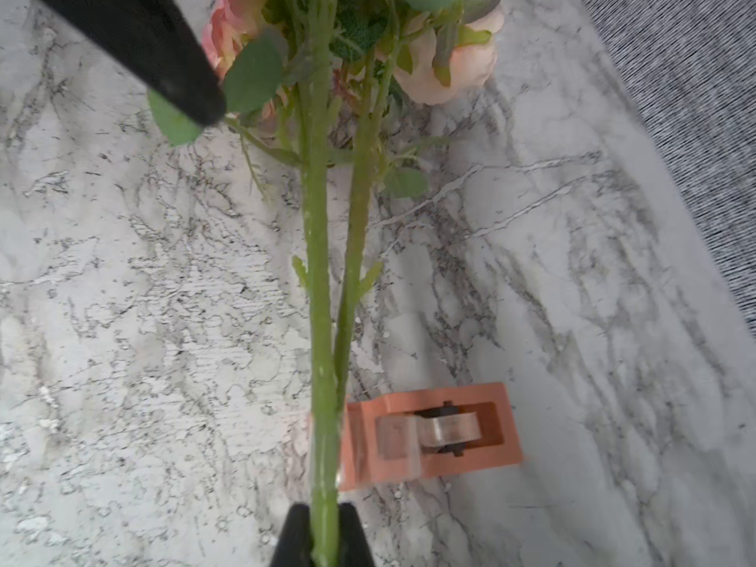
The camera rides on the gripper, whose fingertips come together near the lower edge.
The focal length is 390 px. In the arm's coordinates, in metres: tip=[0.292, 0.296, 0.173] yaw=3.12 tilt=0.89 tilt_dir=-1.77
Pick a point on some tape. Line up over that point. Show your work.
Tape: at (437, 434)
Spot straight below the gripper: (265, 506)
Offset right in the image ≈ 0.085 m
Offset up in the image ≈ 0.036 m
Image right, in the arm's axes = (cos(yaw), sin(yaw)) = (cos(3.12), sin(3.12)) = (-1.000, 0.022)
Image up, in the arm's axes = (-sin(yaw), cos(yaw)) = (-0.022, -1.000)
Move = offset right × image right + offset up × image up = 0.085 × (-1.000, 0.022) + 0.036 × (-0.022, -1.000) = (-0.086, -0.034) m
Goal = tip + move = (0.292, 0.296) + (-0.086, -0.034) = (0.206, 0.262) m
Distance to move = √((-0.086)² + (-0.034)²) = 0.092 m
Lined up before the move (within 0.02 m)? 0.092 ≥ 0.02, so no
